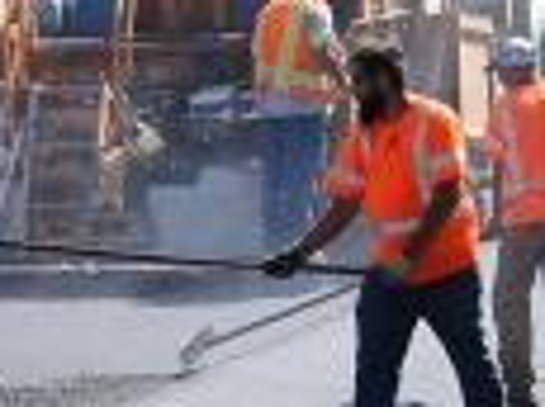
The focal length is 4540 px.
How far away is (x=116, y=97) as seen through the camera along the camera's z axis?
76.8 feet

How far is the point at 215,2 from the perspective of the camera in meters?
24.4

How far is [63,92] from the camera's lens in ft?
76.0

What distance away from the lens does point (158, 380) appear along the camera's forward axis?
61.3 feet

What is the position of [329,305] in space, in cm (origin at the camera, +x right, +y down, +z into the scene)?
(27, 49, 2170)

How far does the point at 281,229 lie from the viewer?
22978 mm

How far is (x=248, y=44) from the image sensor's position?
24.0 metres

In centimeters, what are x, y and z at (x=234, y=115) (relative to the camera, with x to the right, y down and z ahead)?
(-19, -45, 2327)

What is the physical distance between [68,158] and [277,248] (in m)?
1.17

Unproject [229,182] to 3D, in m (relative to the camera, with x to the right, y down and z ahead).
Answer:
(-0.22, -0.11, 23.21)

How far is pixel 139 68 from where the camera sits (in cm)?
2402

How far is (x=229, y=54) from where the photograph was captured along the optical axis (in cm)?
2403

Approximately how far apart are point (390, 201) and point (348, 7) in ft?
29.8

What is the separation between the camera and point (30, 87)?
23.3 meters
